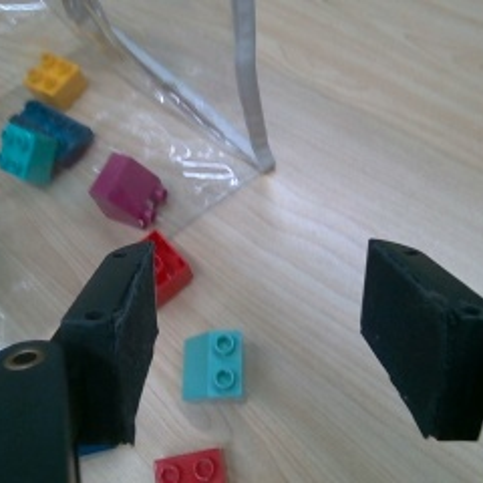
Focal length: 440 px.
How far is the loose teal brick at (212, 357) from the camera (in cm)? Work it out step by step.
Physical size ≈ 3.2 cm
Endpoints: (212, 331), (212, 399)
Size in the image = 399 − 331 = 68 px
Distance from the camera = focal length × physical size / size in the image = 440 × 3.2 / 68 = 20.7 cm
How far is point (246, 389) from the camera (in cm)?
23.1
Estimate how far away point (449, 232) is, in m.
0.255
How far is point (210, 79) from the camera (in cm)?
33.0
